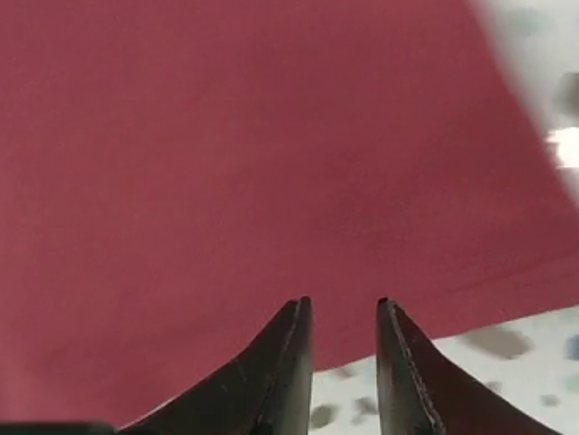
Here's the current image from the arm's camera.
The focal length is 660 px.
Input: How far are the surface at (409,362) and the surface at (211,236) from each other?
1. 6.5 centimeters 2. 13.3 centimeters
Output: 2.
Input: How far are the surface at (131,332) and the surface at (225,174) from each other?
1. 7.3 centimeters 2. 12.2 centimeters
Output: 1.
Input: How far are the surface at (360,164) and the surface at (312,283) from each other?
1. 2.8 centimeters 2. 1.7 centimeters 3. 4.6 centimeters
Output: 3.
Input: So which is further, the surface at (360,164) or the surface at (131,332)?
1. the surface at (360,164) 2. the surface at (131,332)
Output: 2.
